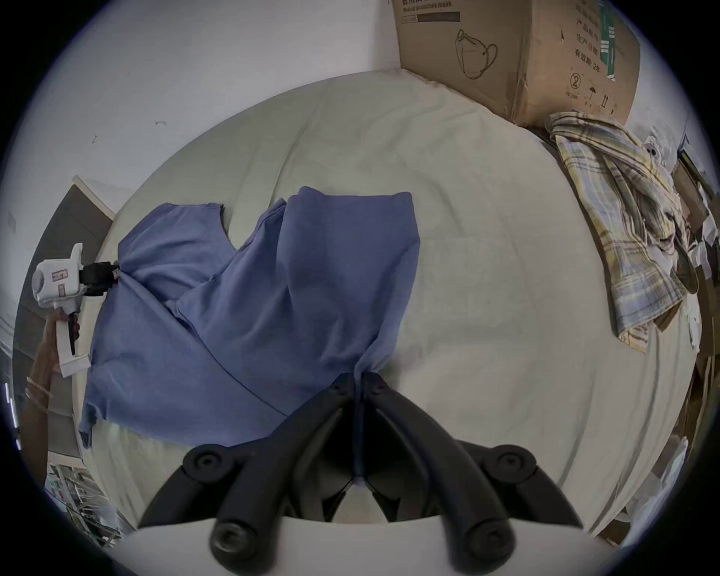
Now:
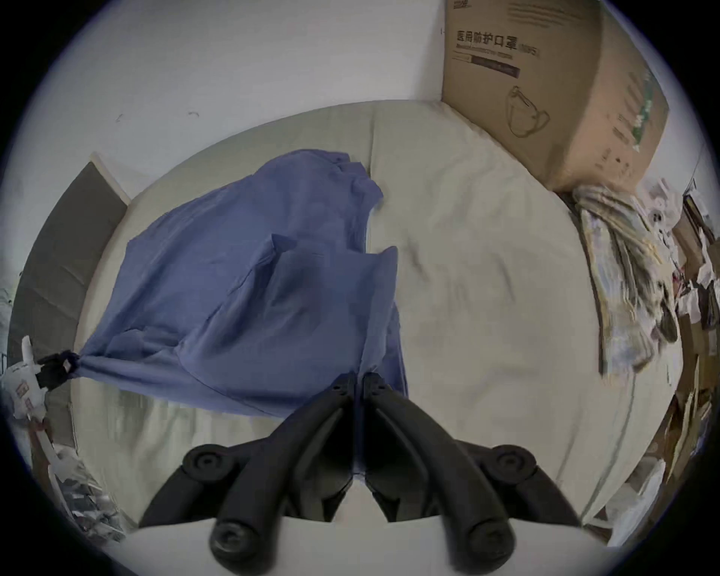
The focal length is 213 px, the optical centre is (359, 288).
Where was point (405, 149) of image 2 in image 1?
[343, 108]
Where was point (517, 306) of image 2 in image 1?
[463, 232]
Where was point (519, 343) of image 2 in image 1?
[468, 281]
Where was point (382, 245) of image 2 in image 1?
[290, 192]
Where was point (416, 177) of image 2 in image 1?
[345, 127]
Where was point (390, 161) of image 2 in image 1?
[324, 120]
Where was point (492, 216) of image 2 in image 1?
[431, 145]
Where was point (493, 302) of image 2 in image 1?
[423, 230]
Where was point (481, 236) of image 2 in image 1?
[412, 163]
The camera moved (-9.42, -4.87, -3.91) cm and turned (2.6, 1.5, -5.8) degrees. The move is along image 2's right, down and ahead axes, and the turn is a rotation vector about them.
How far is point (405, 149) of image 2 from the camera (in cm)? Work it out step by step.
In image 1: (343, 108)
Lens distortion: too large to triangulate
Depth ≈ 35.1 cm
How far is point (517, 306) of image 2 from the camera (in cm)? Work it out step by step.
In image 1: (463, 232)
Lens distortion: too large to triangulate
Depth ≈ 19.5 cm
